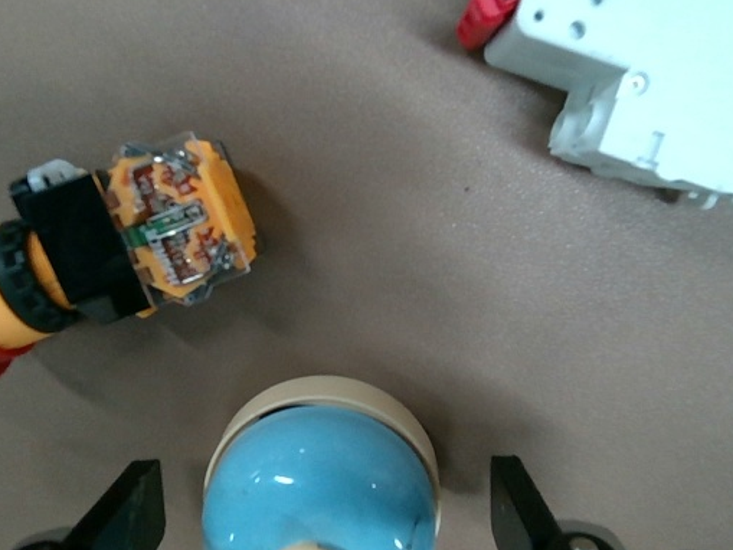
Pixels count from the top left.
depth from camera for the point at (127, 92) around 0.139 meters
Depth order question: does the point at (729, 377) come after the point at (94, 172) going away from the camera? Answer yes or no. yes
From the camera's point of view, is the point at (92, 280) or the point at (290, 102) farther away? the point at (290, 102)
From the camera's viewpoint, is the point at (366, 210) closer in than the point at (550, 28)? Answer yes or no. no
